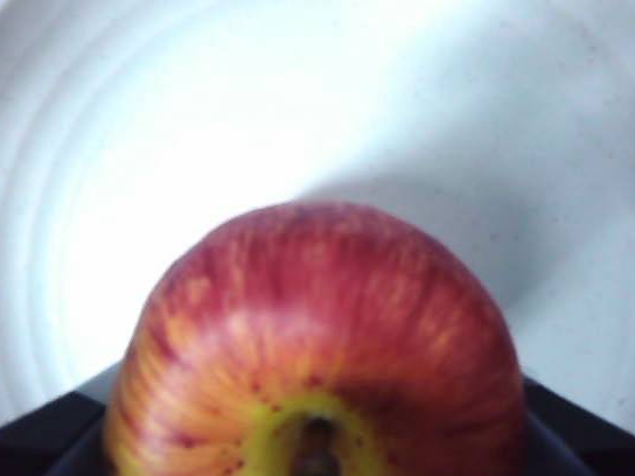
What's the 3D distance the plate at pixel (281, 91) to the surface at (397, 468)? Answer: approx. 9.5 centimeters
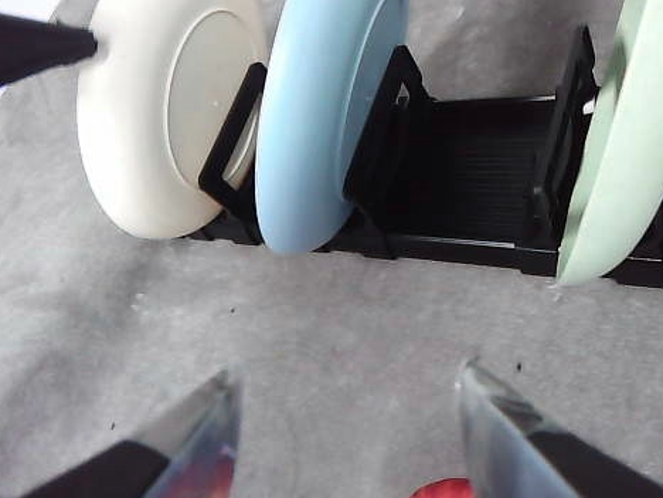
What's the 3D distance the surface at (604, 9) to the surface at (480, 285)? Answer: approx. 21.1 centimeters
